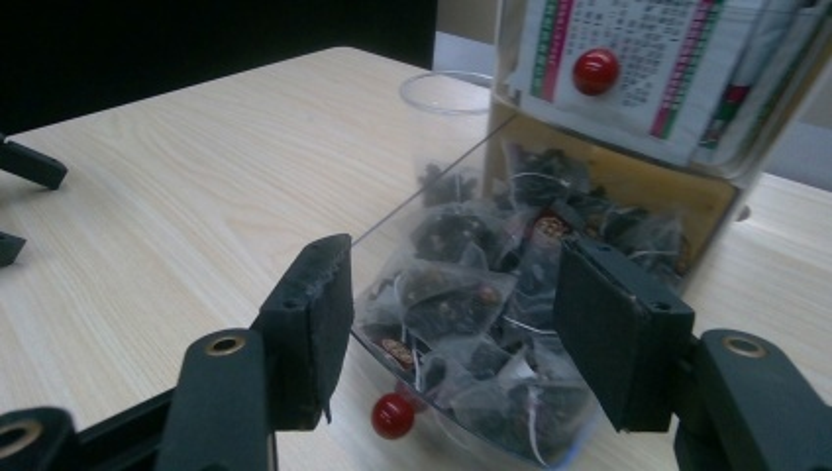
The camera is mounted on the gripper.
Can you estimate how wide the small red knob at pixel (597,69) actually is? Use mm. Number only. 17
